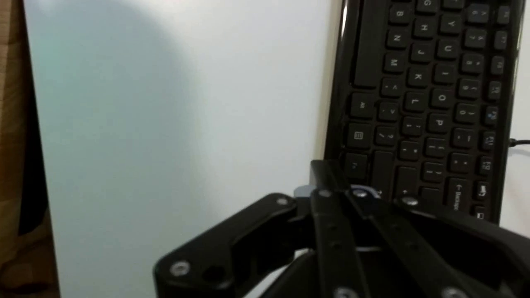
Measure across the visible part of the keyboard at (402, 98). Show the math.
True size ≈ 13.5 cm
Endpoints: (332, 90), (511, 111)
Size in the image = √((511 - 332)² + (111 - 90)²) = 180 px
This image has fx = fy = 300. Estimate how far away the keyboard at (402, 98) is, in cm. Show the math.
Distance = focal length · true size / size in the image = 300 · 13.5 / 180 = 22.5 cm
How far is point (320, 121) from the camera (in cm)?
25.3
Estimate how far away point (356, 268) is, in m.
0.077
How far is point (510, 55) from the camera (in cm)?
23.1
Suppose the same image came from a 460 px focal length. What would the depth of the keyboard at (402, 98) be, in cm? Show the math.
Distance = focal length · true size / size in the image = 460 · 13.5 / 180 = 34.5 cm
